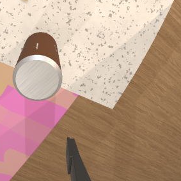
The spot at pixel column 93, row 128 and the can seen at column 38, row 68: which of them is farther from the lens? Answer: the spot at pixel column 93, row 128
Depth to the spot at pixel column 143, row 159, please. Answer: ~1502 millimetres
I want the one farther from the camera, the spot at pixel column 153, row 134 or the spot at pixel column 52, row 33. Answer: the spot at pixel column 153, row 134
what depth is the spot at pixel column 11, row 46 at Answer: ~321 millimetres
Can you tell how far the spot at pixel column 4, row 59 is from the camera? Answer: ~327 millimetres
